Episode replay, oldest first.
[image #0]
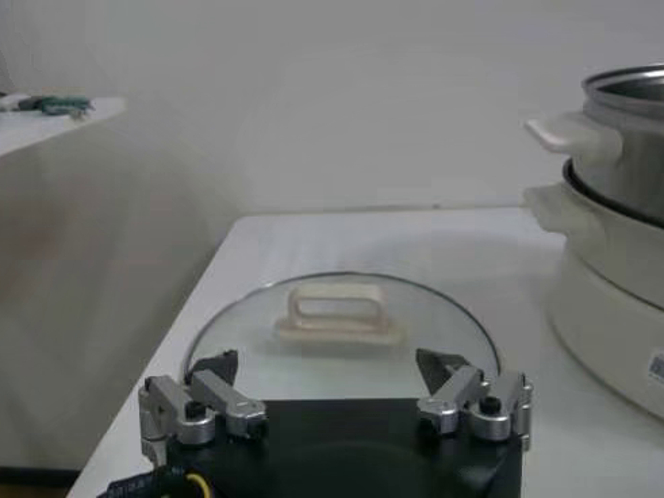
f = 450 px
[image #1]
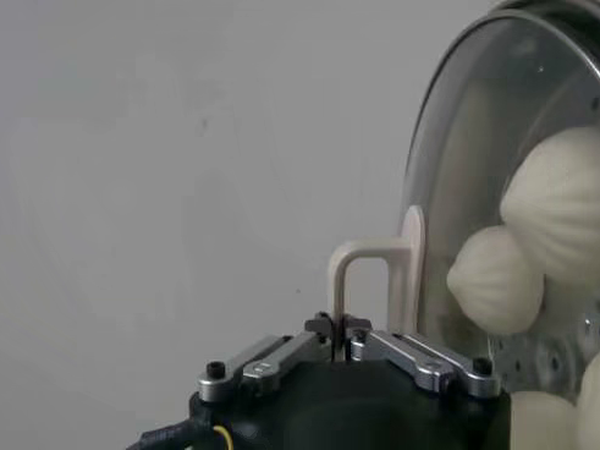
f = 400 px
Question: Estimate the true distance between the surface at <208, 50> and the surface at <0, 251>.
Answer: 404 mm

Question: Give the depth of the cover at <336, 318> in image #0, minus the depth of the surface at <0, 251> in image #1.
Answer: -181 mm

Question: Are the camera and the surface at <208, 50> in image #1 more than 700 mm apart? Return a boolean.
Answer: false

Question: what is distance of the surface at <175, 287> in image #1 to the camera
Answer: 565 mm

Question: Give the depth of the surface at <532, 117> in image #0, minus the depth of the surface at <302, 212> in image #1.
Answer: 109 mm

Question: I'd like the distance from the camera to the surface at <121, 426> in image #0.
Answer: 345 mm

